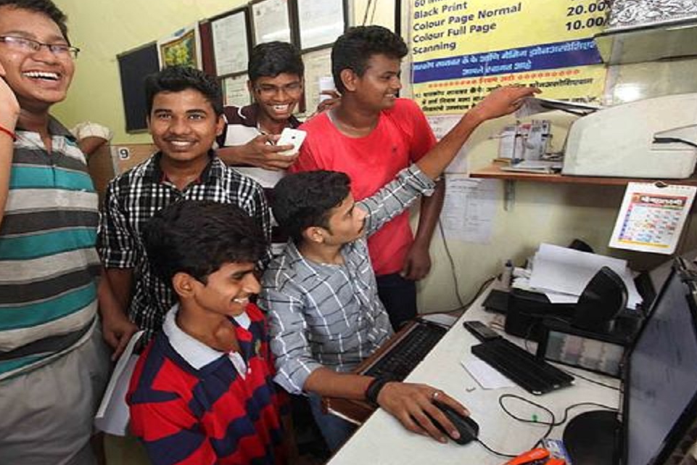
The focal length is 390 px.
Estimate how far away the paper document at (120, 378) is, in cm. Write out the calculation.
Edge pixels: (135, 332), (118, 436)
Physical span ≈ 29.8 cm
Span in pixels = √((135 − 118)² + (436 − 332)²) = 105 px
Distance = focal length × physical span / span in pixels = 390 × 29.8 / 105 = 110.7 cm
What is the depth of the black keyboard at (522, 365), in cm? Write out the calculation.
Edge pixels: (477, 343), (560, 389)
Physical span ≈ 23.9 cm
Span in pixels = √((560 − 477)² + (389 − 343)²) = 95 px
Distance = focal length × physical span / span in pixels = 390 × 23.9 / 95 = 98.1 cm
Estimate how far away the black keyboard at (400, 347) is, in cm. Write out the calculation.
Edge pixels: (361, 372), (447, 328)
Physical span ≈ 28.1 cm
Span in pixels = √((447 − 361)² + (372 − 328)²) = 97 px
Distance = focal length × physical span / span in pixels = 390 × 28.1 / 97 = 113.0 cm
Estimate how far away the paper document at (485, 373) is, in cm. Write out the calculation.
Edge pixels: (466, 358), (508, 387)
Physical span ≈ 12.9 cm
Span in pixels = √((508 − 466)² + (387 − 358)²) = 51 px
Distance = focal length × physical span / span in pixels = 390 × 12.9 / 51 = 98.6 cm
